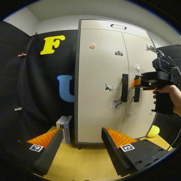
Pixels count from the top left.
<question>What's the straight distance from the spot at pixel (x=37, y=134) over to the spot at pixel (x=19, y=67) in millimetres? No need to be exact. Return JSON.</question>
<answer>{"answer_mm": 1028}</answer>
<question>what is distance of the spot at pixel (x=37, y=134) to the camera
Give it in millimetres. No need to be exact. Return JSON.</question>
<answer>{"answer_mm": 784}</answer>
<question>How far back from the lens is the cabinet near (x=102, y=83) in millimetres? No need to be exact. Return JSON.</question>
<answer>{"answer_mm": 378}</answer>
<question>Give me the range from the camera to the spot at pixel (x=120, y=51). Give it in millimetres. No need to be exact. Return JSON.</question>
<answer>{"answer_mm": 366}</answer>
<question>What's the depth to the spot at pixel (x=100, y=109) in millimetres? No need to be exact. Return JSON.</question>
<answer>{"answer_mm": 393}</answer>
